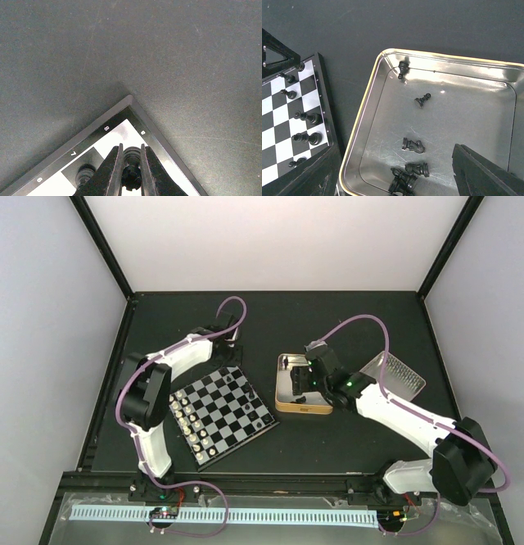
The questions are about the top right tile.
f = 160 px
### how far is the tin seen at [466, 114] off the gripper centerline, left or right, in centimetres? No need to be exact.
10 centimetres to the right

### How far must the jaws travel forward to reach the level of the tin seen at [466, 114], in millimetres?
Approximately 115 millimetres

